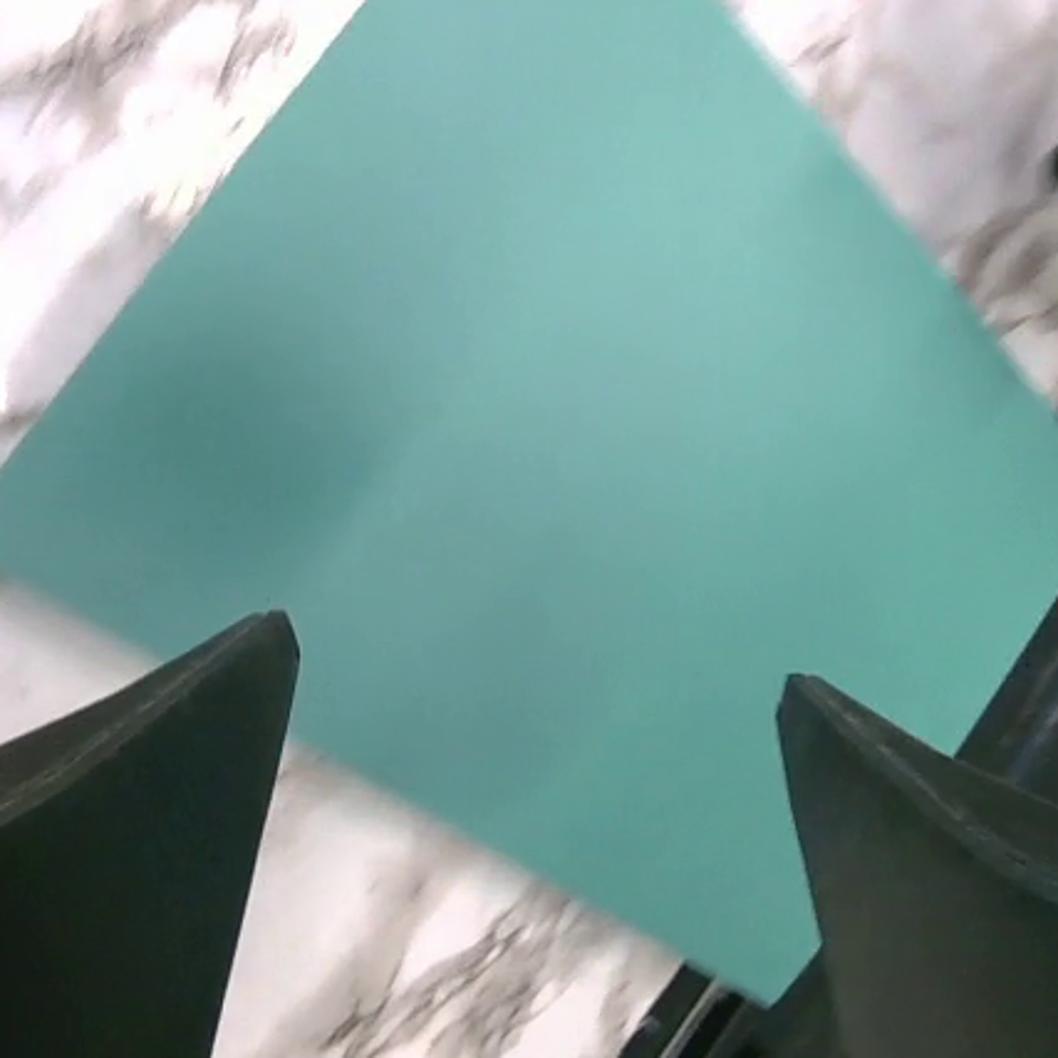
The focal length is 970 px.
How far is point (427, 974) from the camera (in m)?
0.314
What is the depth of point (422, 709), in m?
0.285
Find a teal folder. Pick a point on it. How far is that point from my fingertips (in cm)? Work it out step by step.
Where the fingertips would meet: at (525, 697), depth ≈ 14.9 cm
Teal folder: at (546, 375), depth ≈ 28.2 cm
Forward = object depth − fingertip depth = 28.2 − 14.9 = 13.3 cm
Right of the fingertips ≈ 0.0 cm
Down from the fingertips ≈ -7.7 cm
Distance = √(forward² + right² + down²) = √(13.3² + 0.0² + (-7.7)²) = 15.4 cm
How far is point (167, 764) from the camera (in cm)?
10.8
